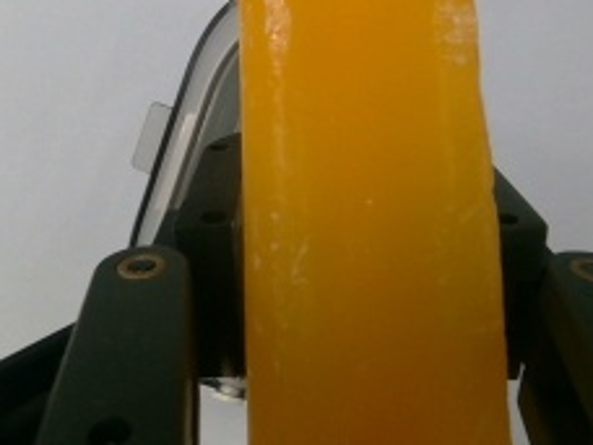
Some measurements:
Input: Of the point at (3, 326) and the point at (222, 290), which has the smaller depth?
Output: The point at (222, 290)
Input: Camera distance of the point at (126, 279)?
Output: Approx. 7.5 centimetres
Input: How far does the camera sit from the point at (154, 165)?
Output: Approx. 15.6 centimetres
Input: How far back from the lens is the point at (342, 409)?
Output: Approx. 6.8 centimetres
